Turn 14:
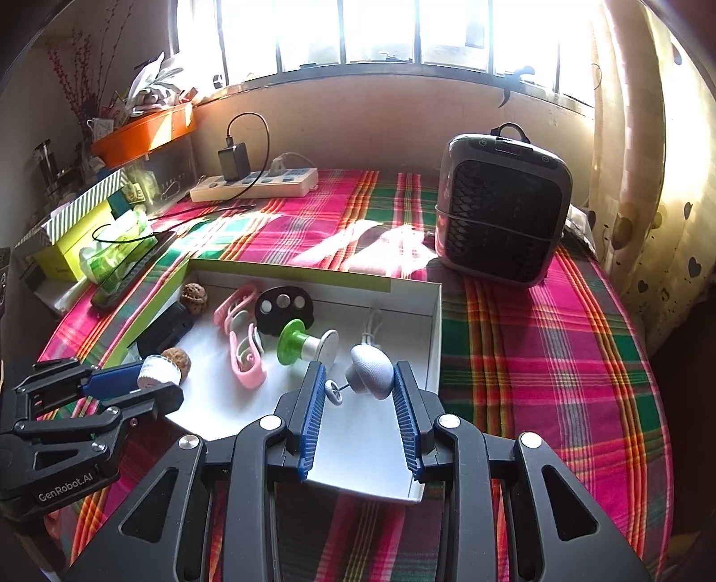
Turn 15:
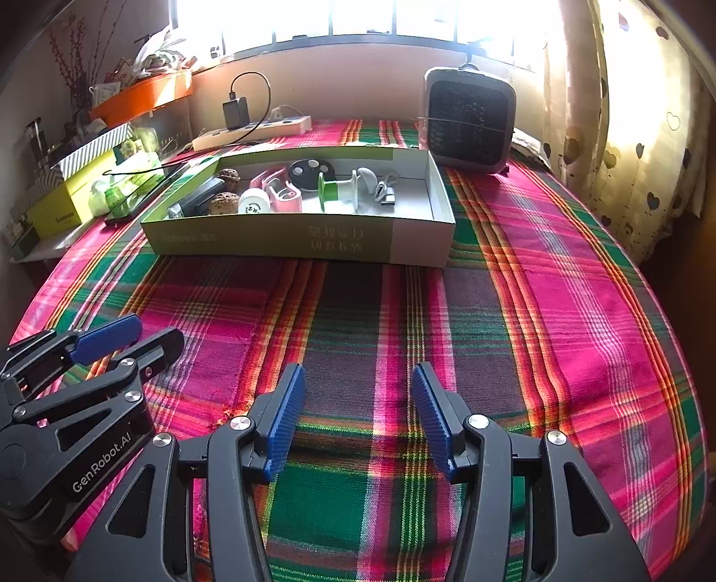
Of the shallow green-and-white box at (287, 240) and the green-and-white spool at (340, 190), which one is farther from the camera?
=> The green-and-white spool.
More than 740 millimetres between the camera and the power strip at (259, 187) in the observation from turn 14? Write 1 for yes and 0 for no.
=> 0
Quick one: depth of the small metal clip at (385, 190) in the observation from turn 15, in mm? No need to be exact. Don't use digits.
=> Two hundred twenty-one millimetres.
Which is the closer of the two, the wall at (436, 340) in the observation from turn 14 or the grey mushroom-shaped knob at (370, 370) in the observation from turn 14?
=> The grey mushroom-shaped knob.
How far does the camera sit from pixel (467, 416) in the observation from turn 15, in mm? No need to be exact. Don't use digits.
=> Seventy-seven millimetres.
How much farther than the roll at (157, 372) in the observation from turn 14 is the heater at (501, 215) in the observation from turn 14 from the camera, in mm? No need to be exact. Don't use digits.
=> Sixty-five millimetres.
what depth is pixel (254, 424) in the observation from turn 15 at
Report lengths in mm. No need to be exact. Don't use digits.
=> Seventy-four millimetres.
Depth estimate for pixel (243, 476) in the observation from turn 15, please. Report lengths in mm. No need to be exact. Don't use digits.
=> Fifty-seven millimetres.
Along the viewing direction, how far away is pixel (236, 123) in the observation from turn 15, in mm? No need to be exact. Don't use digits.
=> Four hundred thirty-seven millimetres.
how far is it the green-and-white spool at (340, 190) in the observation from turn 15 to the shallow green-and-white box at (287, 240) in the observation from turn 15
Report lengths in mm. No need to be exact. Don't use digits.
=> Sixty-eight millimetres.
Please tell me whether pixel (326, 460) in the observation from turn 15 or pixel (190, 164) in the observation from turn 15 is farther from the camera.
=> Pixel (190, 164) in the observation from turn 15.
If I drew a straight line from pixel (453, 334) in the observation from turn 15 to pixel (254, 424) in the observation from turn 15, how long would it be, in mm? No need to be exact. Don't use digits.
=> One hundred ten millimetres.
